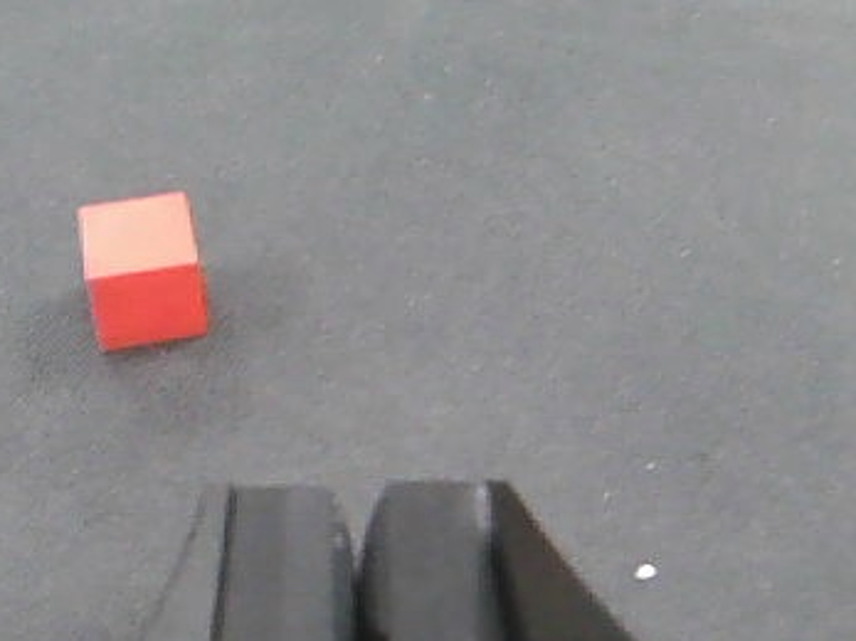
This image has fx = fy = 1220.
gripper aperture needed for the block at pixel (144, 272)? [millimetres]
~36 millimetres.
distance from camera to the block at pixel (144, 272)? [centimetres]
~37.9 centimetres.
